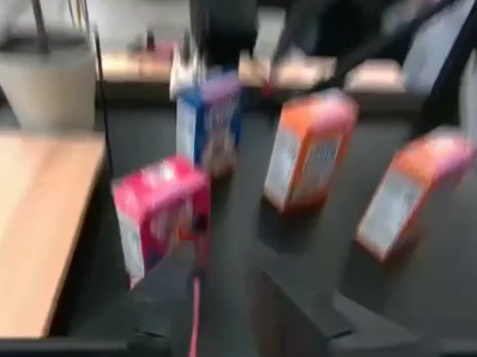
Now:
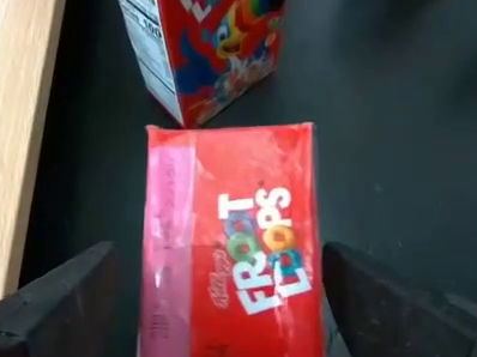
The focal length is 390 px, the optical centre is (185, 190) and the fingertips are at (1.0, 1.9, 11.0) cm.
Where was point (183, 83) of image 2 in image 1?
[147, 264]
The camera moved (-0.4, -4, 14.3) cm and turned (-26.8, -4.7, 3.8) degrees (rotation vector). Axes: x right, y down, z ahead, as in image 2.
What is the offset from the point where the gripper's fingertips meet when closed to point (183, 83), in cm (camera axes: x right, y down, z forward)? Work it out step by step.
In image 1: (147, 264)
Lens distortion: small
Corrected for the turn = (147, 264) rotated by (26.8, 4.7, -3.8) degrees = (178, 79)
Shift in x = 178 - 183 = -5 px, too small to triangulate
Depth by eye ≈ 18.9 cm
Right of the camera = (x - centre x) × depth / focal length = (183 - 185) × 18.9 / 390 = -0.1 cm
Down from the camera = (y - centre y) × depth / focal length = (83 - 190) × 18.9 / 390 = -5.2 cm
From the fingertips = (right, down, depth) - fingertips = (-0.1, -5.2, 18.9) - (1.0, 1.9, 11.0) = (-1.1, -7.1, 7.9) cm
Between the fingers? no
